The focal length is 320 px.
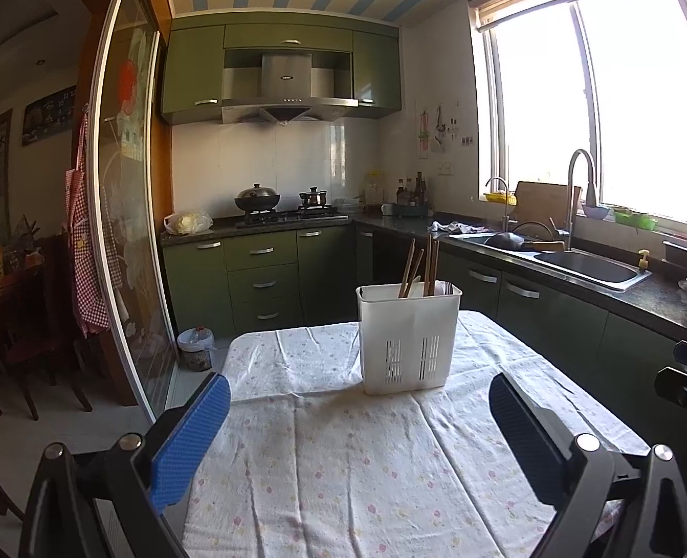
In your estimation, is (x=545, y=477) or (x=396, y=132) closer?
(x=545, y=477)

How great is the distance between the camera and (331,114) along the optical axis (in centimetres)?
220.1

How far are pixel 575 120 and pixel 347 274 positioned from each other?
174.0 centimetres

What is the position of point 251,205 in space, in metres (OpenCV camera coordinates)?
(-0.622, -0.497, 2.040)

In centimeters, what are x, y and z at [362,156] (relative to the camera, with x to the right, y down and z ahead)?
(16.1, -106.8, 259.7)

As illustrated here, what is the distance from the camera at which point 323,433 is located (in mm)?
380

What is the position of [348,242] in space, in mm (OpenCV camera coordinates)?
(31, -247, 2137)

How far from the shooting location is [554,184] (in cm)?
120.9

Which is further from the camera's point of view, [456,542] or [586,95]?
[586,95]

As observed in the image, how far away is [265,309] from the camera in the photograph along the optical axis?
207.9cm

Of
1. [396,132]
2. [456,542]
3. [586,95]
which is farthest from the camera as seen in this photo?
[396,132]

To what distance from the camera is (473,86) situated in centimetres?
154.3

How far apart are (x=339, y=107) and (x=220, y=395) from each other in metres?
2.294

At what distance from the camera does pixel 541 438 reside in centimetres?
6.7

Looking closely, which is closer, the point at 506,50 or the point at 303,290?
the point at 506,50

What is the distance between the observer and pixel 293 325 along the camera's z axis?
7.181 ft

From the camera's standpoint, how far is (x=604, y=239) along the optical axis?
0.988 m

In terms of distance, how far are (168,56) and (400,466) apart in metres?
2.458

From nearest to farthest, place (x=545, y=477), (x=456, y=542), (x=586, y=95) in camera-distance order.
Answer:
(x=545, y=477) → (x=456, y=542) → (x=586, y=95)

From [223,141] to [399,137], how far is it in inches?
54.57

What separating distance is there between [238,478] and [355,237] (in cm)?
190.6

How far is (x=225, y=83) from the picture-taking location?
79.26 inches

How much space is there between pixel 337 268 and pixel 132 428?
163.6cm
